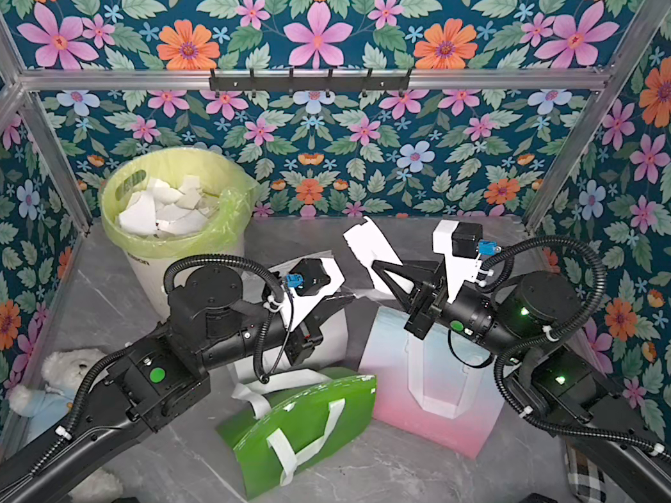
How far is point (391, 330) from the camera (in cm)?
78.5
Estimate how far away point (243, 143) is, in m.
1.093
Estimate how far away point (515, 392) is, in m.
0.515
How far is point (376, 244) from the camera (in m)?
0.590
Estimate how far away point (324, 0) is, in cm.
84.8
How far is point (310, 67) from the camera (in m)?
0.953
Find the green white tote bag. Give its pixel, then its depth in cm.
(292, 423), 68.7 cm
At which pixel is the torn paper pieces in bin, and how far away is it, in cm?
(184, 209), 90.7 cm
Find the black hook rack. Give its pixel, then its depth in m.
(251, 84), 0.928 m
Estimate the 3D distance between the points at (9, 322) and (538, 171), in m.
1.253
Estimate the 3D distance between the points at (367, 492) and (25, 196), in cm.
92.0
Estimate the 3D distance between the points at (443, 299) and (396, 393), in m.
0.316
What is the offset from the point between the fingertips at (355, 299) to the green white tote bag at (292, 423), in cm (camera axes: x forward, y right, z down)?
10.2, -7.6, 18.9
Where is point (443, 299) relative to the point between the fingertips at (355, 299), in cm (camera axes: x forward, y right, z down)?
-4.5, 9.5, -0.4
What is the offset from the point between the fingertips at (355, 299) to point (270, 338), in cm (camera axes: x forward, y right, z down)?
-6.4, -10.4, 3.8
